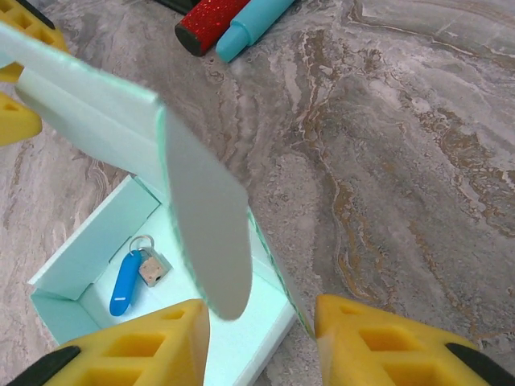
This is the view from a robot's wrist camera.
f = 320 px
Q: Which direction, right or left, gets the turquoise marker at <256, 18> over to the blue key fob at <127, 275>?
A: left
Q: Determine whether a 200 millimetres forward translation of the gripper moves the fingertips beyond the point level with the turquoise marker at <256, 18>. True or false?
A: false
Q: Hey, if I nudge the gripper 60 millimetres forward, are the fingertips going to end up short of the blue key fob at <127, 275>? True or false?
A: true
Q: The blue key fob at <127, 275> remains still. In the picture, must the turquoise marker at <256, 18> travel down or up to get to it?
A: down
